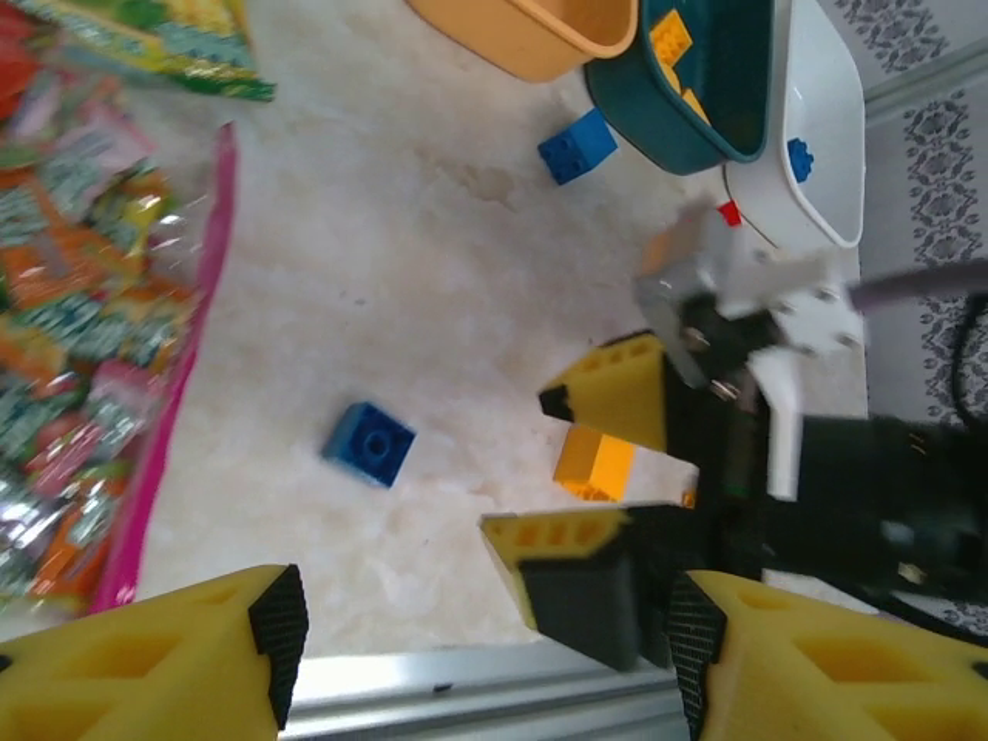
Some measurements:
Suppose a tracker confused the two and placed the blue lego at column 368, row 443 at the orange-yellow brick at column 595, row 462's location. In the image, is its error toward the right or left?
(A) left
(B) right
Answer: (B) right
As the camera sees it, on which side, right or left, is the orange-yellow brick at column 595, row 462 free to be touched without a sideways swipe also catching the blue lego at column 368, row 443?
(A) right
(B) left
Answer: (A) right
